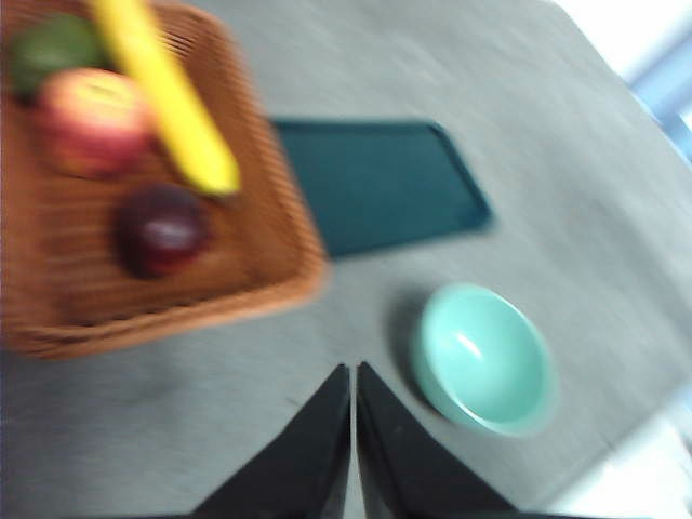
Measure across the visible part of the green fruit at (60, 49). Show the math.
Actual span ≈ 6.5 cm
Endpoints: (10, 71), (96, 34)
Span in the image = √((96 − 10)² + (71 − 34)²) = 94 px
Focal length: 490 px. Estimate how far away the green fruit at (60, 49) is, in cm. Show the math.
Distance from the camera = focal length × actual span ÷ span in the image = 490 × 6.5 ÷ 94 = 33.9 cm
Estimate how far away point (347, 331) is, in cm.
40.9
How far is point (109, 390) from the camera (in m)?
0.308
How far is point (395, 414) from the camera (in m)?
0.094
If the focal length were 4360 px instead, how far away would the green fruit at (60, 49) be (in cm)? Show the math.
Distance from the camera = focal length × actual span ÷ span in the image = 4360 × 6.5 ÷ 94 = 301.5 cm
